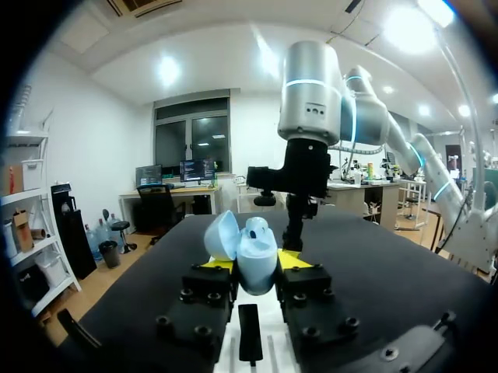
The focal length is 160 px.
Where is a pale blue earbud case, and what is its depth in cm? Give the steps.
Location: (250, 252)
Opposite edges: (236, 256), (277, 256)
Apparent size = 277 - 236 = 41 px
Physical size ≈ 2.4 cm
Depth = focal length × physical size / apparent size = 160 × 2.4 / 41 = 9.4 cm
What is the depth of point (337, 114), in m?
0.188
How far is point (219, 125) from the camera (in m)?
2.807
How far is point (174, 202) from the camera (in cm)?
206.9
